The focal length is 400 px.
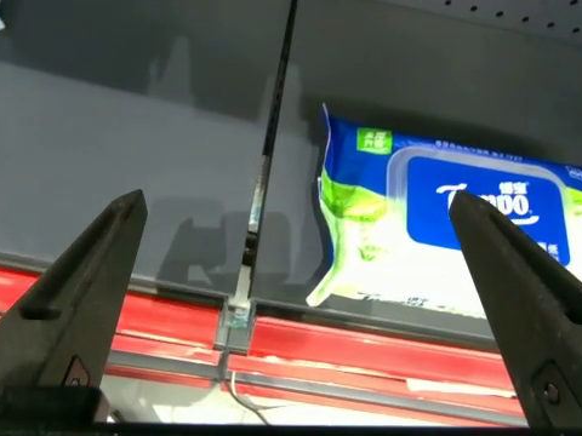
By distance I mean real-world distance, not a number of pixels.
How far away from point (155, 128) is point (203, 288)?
0.118 meters

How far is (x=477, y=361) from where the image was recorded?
26.5 cm

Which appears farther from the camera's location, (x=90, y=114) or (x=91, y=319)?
(x=90, y=114)

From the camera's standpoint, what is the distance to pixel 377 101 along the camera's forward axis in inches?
12.57

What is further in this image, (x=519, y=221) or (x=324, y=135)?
(x=324, y=135)

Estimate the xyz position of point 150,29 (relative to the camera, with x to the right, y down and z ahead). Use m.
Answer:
(-0.110, -0.148, 0.303)

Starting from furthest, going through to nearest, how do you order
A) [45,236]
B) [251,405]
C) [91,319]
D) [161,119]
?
1. [251,405]
2. [161,119]
3. [45,236]
4. [91,319]

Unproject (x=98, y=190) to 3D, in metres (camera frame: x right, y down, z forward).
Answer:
(-0.123, -0.017, 0.246)

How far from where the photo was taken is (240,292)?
0.247 m

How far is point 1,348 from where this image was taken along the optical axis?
0.215 feet

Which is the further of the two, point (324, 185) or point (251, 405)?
point (251, 405)

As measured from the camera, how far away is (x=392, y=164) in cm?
24.4

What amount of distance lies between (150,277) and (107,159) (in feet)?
0.286

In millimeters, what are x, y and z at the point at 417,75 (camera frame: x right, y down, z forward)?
(105, -119, 337)

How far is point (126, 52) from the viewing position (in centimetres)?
29.1

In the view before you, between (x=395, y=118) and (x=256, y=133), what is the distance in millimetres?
113

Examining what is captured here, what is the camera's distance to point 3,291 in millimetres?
223

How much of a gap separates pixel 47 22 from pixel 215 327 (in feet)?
0.855

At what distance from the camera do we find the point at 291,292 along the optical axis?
0.248 m

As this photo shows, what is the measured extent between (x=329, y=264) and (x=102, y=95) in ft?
0.650

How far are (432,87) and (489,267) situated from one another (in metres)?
0.269

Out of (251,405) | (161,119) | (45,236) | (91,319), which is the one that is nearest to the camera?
(91,319)

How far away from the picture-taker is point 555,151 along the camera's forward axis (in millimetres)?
336
